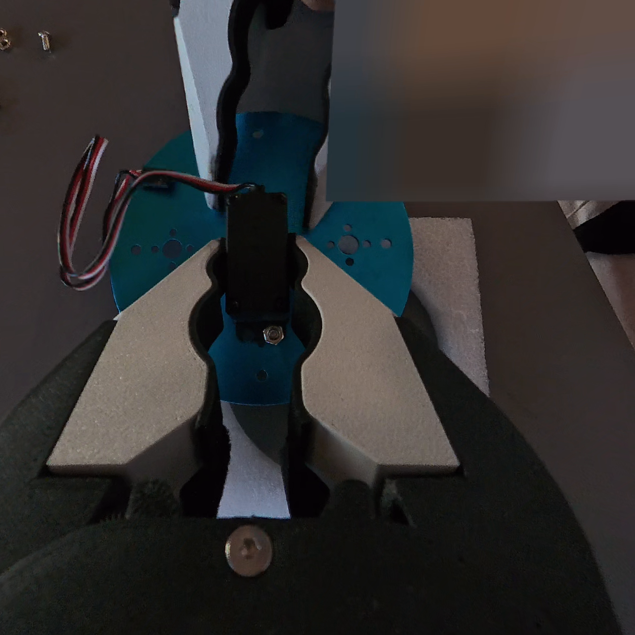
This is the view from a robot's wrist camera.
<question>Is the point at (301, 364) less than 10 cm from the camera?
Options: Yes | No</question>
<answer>Yes</answer>
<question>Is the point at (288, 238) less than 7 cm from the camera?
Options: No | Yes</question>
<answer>No</answer>
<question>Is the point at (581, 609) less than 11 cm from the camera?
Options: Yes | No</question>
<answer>Yes</answer>
